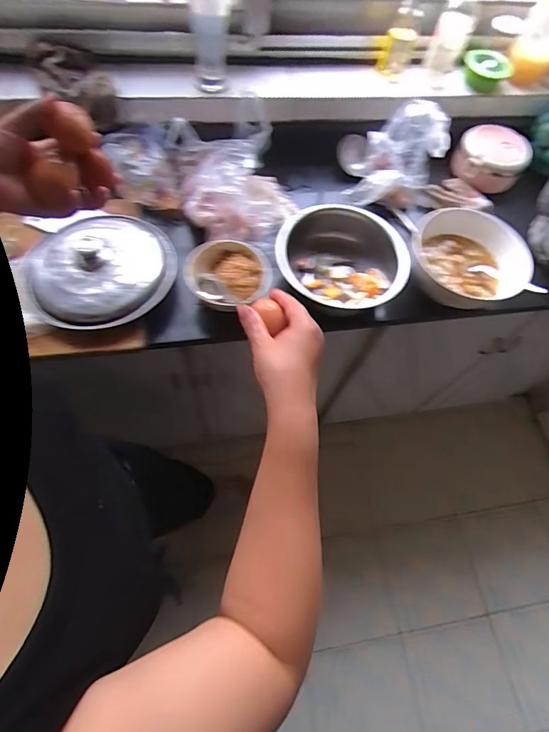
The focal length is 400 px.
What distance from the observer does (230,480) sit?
1.333 meters

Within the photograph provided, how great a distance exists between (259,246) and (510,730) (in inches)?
56.52

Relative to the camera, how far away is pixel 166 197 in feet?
2.554

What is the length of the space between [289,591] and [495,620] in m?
1.305

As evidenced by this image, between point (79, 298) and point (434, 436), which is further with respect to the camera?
point (434, 436)

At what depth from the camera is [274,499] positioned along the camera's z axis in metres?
0.333

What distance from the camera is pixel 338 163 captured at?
2.877 ft

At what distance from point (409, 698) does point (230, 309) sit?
1.232 metres

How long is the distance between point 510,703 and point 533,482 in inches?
26.76

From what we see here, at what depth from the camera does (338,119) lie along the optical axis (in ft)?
2.810

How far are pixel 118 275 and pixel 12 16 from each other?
54.3 cm

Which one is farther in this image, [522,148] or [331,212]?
[522,148]

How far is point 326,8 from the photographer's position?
79.5 centimetres

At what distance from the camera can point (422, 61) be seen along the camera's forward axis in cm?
86.9

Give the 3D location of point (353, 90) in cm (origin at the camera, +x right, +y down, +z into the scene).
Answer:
(17.0, -58.9, 85.5)

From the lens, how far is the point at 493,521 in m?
1.359

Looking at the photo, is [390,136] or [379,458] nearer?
[390,136]

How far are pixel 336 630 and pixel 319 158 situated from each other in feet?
4.207

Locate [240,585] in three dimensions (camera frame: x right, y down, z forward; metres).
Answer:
(-0.027, 0.176, 0.321)

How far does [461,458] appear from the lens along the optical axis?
142.6 centimetres

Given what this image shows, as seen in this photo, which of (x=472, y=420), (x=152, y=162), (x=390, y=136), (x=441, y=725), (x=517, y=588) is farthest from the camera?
(x=472, y=420)

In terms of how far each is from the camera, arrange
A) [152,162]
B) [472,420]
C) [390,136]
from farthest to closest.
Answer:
[472,420], [390,136], [152,162]

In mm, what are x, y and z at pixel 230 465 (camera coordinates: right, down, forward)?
(-149, 332, 1337)
